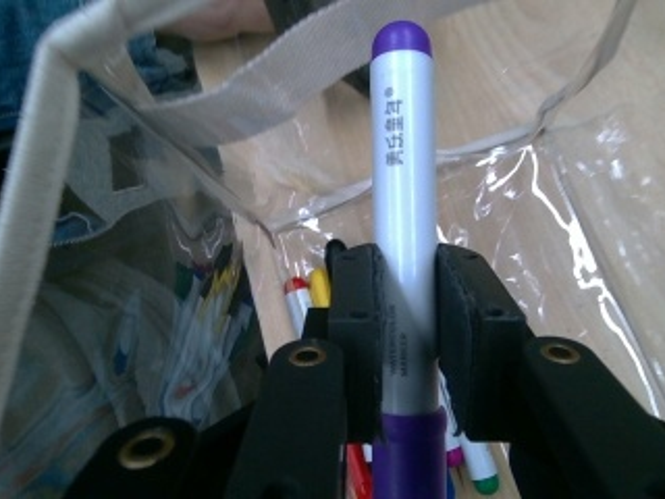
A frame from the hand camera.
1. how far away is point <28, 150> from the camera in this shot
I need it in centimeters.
9.8
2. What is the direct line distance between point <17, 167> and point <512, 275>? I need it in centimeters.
25.3
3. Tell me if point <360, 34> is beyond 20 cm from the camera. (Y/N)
N
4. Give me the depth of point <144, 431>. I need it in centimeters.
6.5
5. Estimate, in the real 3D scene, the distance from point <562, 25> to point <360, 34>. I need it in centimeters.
23.1
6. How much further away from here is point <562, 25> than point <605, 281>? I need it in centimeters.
4.6
